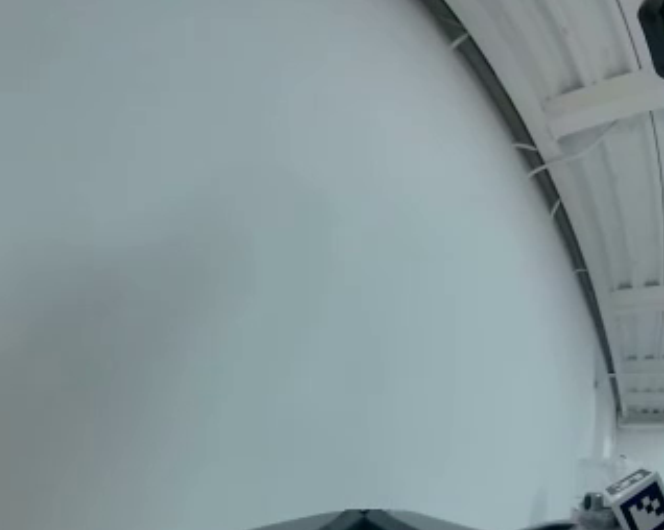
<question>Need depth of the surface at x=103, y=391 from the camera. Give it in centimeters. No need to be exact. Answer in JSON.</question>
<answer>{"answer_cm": 28}</answer>
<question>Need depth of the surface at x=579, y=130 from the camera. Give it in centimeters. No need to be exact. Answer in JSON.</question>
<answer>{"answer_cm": 129}</answer>
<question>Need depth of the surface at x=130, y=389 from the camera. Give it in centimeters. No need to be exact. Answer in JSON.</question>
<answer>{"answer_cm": 29}</answer>
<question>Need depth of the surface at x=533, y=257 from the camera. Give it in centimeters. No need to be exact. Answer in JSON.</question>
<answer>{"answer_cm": 134}</answer>
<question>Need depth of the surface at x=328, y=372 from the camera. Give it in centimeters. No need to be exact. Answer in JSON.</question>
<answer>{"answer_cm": 46}</answer>
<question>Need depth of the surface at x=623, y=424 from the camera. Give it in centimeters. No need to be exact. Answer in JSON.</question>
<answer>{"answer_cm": 414}</answer>
